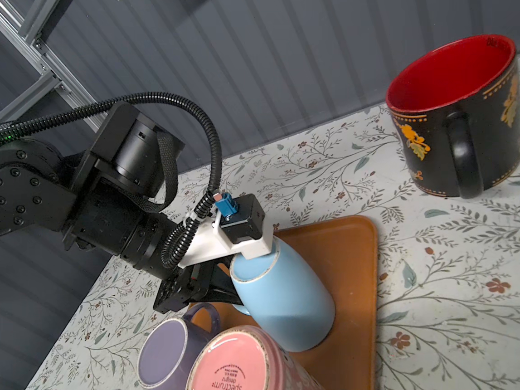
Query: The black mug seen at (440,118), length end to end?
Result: 5.8 inches
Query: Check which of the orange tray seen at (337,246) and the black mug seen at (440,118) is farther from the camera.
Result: the orange tray
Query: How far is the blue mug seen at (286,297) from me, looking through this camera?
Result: 11.1 inches
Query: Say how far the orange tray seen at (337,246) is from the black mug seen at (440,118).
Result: 6.5 inches
